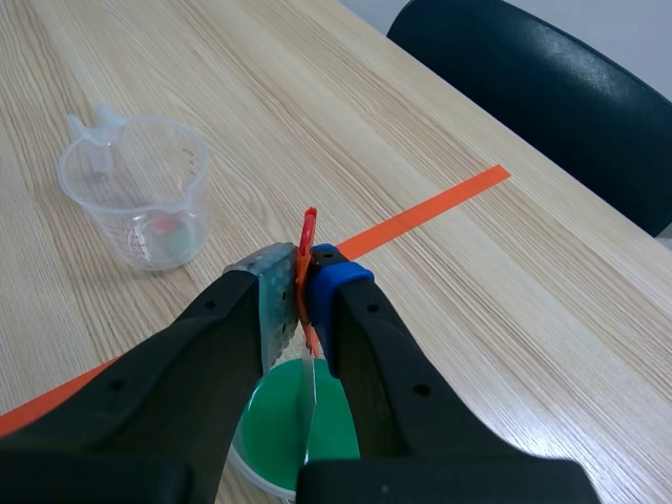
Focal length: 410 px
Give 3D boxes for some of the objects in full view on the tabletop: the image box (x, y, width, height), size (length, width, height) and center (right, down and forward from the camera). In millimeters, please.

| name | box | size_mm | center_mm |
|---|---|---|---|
| clear plastic measuring cup | [58, 104, 149, 166] | [108, 90, 86] | [-140, -42, 309] |

